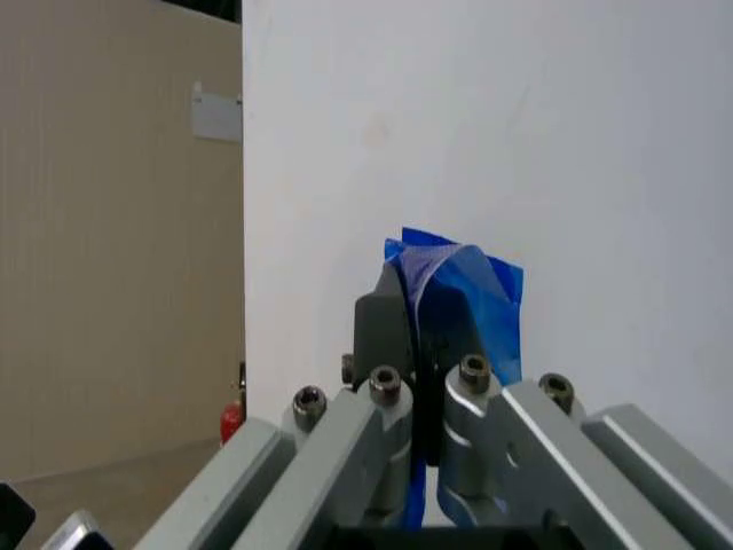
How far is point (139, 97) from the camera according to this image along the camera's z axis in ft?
6.619

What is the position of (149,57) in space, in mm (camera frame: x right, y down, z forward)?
(-1175, -917, 2035)

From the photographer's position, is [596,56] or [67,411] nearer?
[596,56]

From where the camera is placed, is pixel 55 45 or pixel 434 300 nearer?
pixel 434 300

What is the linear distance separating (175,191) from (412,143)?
6.654ft

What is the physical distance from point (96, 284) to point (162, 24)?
3.721ft

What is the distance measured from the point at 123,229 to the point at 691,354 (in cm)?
232.0

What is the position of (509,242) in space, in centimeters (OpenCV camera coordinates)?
(14.5, -2.7, 36.5)

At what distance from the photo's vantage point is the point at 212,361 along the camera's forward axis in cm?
225.4

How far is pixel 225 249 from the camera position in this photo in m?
2.285

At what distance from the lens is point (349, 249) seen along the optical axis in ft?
1.905

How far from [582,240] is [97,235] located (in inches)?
89.03

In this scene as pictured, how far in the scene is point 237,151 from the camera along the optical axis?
2.315 m

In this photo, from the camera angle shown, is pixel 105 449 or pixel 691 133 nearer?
pixel 691 133

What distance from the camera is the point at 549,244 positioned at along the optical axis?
0.341 metres

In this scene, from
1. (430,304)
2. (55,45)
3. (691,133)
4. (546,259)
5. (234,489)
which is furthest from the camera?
(55,45)

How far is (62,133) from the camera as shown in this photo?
1.840 meters

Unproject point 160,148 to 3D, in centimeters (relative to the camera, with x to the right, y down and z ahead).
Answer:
(-113.5, -55.2, 208.4)

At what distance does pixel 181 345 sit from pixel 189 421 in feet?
1.124

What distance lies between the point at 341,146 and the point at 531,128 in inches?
12.72

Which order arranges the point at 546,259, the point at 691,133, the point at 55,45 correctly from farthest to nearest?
the point at 55,45
the point at 546,259
the point at 691,133

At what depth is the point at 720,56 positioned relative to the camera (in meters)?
0.248

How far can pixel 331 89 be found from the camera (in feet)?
2.059
